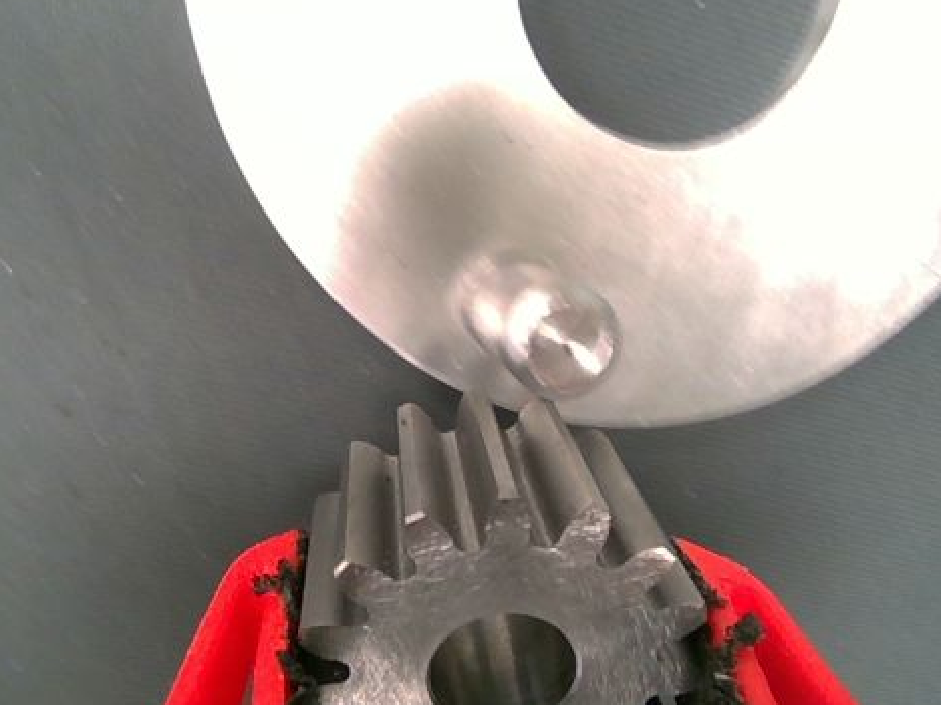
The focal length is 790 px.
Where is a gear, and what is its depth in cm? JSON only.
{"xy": [500, 591], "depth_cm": 7.7}
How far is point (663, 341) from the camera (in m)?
0.123
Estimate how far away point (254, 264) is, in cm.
11.8
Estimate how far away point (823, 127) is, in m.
0.118
